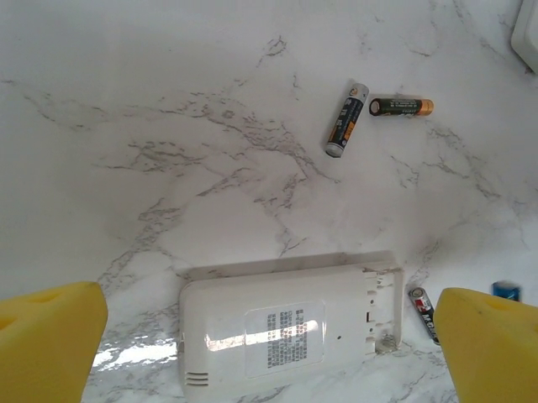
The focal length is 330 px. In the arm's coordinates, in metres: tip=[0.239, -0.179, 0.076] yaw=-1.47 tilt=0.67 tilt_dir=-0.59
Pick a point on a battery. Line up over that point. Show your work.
Battery: pixel (351, 108)
Spot straight below the gripper: (207, 261)
Gap right in the image ≈ 0.075 m
Gap up in the image ≈ 0.079 m
Image right, in the arm's axes = (cos(yaw), sin(yaw)) = (cos(-1.47), sin(-1.47)) = (0.101, -0.995)
Image up, in the arm's axes = (-sin(yaw), cos(yaw)) = (0.995, 0.101)
Move = gap right * image right + gap up * image up = 0.075 * (0.101, -0.995) + 0.079 * (0.995, 0.101) = (0.086, -0.067) m
Target = tip + move = (0.239, -0.179) + (0.086, -0.067) = (0.325, -0.246) m
Length of the move = sqrt(0.086^2 + (-0.067)^2) = 0.109 m
Lined up before moving (within 0.02 m)? 0.109 >= 0.02, so no
